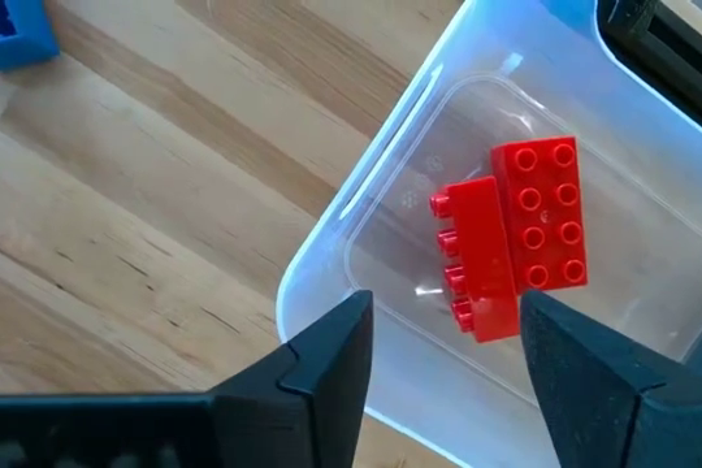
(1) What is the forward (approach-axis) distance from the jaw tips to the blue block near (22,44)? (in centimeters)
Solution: 8.2 cm ahead.
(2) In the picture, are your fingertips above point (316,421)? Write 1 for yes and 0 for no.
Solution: 1.
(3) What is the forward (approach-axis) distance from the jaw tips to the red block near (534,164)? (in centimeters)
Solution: 7.4 cm ahead.
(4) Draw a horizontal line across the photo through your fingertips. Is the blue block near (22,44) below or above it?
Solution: In the photo, the blue block near (22,44) is above the fingertips.
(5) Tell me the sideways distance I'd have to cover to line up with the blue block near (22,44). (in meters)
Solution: 0.162 m to the left to line up with the blue block near (22,44).
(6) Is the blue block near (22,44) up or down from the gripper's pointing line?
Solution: To aim directly at the blue block near (22,44), the end effector must shift, in its own frame, up.
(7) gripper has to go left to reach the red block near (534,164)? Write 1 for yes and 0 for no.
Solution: 0
